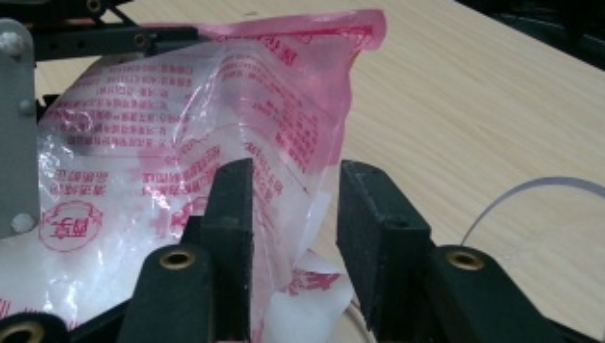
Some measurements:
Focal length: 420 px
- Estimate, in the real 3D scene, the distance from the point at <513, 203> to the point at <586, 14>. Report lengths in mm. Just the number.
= 1455
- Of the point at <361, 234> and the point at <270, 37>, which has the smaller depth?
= point at <361, 234>
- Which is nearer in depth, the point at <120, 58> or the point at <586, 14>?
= point at <120, 58>
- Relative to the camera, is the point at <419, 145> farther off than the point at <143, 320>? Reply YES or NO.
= YES.
